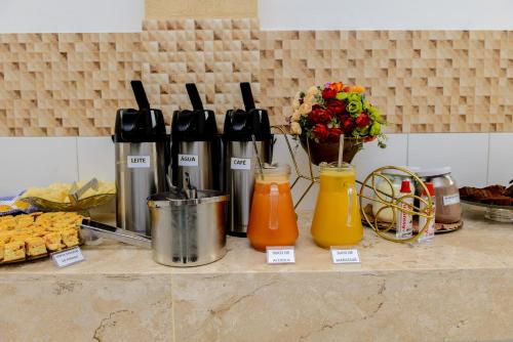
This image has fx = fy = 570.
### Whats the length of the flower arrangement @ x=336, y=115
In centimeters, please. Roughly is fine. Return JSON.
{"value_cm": 26}

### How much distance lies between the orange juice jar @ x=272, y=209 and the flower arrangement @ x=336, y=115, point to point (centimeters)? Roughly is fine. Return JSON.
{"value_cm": 33}

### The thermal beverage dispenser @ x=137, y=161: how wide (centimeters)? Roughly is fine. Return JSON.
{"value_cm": 13}

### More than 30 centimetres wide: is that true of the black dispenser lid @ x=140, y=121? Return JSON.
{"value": false}

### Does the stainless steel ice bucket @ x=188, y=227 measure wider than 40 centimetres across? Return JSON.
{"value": false}

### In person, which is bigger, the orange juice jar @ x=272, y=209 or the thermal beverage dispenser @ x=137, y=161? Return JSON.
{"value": "thermal beverage dispenser"}

